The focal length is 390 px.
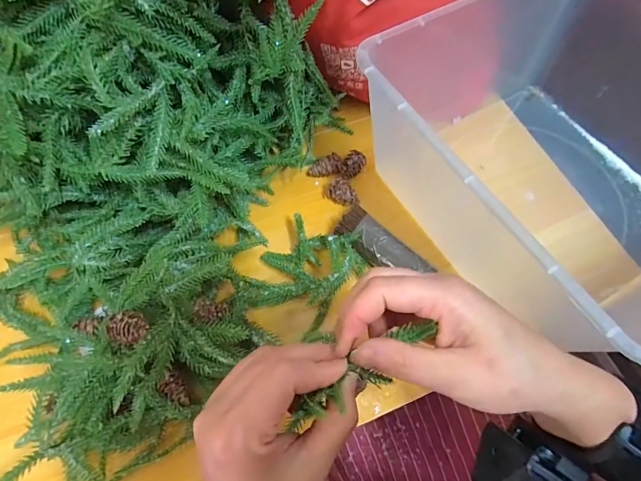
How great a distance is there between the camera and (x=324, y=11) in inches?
13.34

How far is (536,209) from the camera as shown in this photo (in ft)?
1.391

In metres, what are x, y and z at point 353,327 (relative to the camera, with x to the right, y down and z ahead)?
(0.017, 0.045, 0.207)

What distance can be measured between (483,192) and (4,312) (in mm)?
397

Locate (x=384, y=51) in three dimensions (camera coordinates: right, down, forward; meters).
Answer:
(0.074, -0.217, 0.455)

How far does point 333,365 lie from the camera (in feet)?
0.677

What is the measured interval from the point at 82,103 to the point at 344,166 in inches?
9.46

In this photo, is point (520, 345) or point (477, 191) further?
point (477, 191)

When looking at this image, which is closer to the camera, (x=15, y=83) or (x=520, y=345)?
(x=520, y=345)

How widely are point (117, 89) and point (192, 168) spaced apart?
0.076 meters

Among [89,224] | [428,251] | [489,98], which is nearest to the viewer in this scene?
[89,224]

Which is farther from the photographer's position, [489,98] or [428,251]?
[489,98]

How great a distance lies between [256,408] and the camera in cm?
17.4

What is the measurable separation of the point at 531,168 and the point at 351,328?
13.19 inches

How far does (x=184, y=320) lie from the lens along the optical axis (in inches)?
11.58

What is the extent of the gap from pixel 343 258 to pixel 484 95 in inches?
11.57

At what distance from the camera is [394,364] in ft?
0.666

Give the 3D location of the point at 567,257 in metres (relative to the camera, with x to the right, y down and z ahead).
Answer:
(0.253, 0.017, 0.404)

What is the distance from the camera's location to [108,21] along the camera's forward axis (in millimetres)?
279

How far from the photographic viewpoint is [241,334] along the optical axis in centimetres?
28.8

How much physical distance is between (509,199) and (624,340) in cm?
24.3

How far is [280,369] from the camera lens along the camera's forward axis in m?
0.185

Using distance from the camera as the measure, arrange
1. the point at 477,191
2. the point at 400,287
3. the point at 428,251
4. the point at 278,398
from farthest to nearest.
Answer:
the point at 428,251 > the point at 477,191 > the point at 400,287 > the point at 278,398
